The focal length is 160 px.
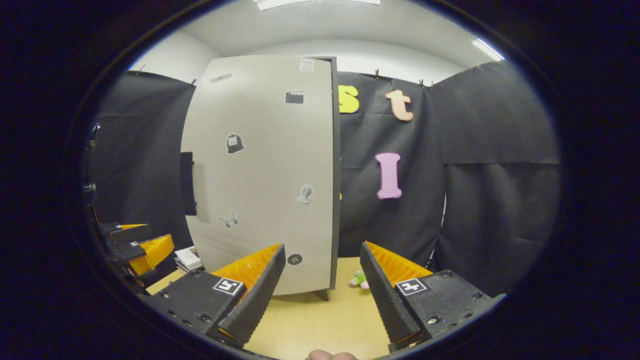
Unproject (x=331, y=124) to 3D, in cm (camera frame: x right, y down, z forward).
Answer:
(2.4, -17.3, 38.5)

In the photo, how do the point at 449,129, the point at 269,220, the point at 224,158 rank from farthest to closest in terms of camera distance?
the point at 449,129 → the point at 269,220 → the point at 224,158

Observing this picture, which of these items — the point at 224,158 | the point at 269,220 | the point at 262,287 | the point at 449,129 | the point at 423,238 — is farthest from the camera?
the point at 423,238

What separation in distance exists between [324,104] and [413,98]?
0.961 m

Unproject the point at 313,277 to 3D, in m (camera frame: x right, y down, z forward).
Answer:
(-0.028, 0.340, 0.430)

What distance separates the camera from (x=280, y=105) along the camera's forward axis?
0.339 m

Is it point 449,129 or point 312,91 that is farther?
point 449,129

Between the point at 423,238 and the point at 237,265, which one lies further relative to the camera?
the point at 423,238

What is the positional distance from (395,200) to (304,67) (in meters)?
0.935

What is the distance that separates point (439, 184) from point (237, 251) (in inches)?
46.62

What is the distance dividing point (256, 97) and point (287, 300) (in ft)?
2.577

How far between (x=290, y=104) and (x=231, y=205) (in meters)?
0.313

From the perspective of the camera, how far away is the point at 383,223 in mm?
956

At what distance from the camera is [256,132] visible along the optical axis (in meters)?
0.331

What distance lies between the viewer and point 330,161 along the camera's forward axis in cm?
39.7

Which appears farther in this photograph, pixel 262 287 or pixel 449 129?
pixel 449 129

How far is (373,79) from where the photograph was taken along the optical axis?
0.904 metres

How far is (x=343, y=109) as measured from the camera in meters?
0.933

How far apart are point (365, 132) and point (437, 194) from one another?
69.3cm

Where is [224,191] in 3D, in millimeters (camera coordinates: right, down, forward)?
(-229, 22, 326)

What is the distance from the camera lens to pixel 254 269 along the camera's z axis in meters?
0.100

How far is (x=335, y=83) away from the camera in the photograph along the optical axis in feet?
1.225

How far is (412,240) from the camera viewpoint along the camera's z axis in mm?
946
